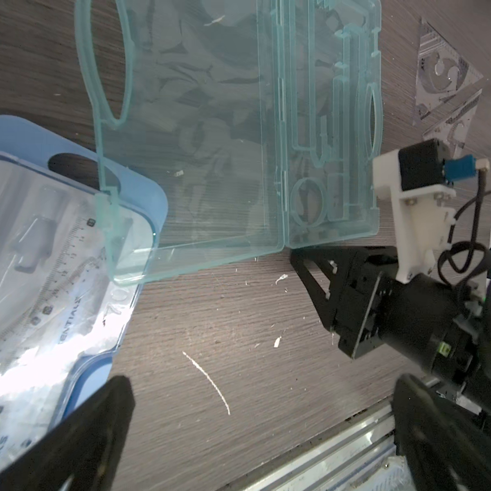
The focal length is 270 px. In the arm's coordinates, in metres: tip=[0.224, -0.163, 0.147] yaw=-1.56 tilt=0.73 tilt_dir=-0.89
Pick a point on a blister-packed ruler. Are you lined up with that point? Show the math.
Blister-packed ruler: at (57, 297)
Where the gripper would land if lowered straight down: (151, 304)
Gap right in the picture ≈ -0.056 m
Gap up in the picture ≈ 0.017 m
Picture right, in the arm's axes = (cos(yaw), sin(yaw)) = (cos(-1.56), sin(-1.56)) = (0.011, -1.000)
Picture up, in the arm's axes = (-sin(yaw), cos(yaw)) = (1.000, 0.011)
Move = gap right × picture right + gap up × picture up = -0.056 × (0.011, -1.000) + 0.017 × (1.000, 0.011) = (0.016, 0.056) m
Target = tip + move = (0.224, -0.163) + (0.016, 0.056) = (0.240, -0.107) m
Length of the move = √(0.016² + 0.056²) = 0.058 m
Lined up (within 0.02 m)? 0.058 ≥ 0.02, so no
